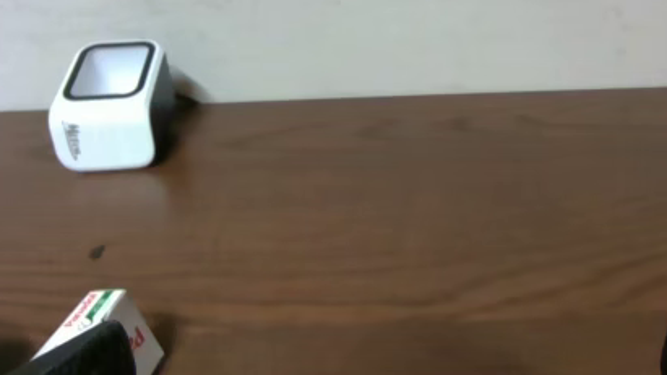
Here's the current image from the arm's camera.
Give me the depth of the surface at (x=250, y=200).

Roughly 18 in

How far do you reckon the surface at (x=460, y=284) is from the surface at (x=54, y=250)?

Roughly 12 in

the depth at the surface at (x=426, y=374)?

Roughly 11 in

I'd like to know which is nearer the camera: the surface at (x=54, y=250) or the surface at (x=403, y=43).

The surface at (x=54, y=250)

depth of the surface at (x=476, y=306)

Roughly 13 in

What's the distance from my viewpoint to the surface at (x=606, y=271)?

Roughly 13 in

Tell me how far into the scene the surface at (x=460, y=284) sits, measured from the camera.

Roughly 13 in

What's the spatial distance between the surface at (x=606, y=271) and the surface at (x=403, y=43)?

Roughly 14 in

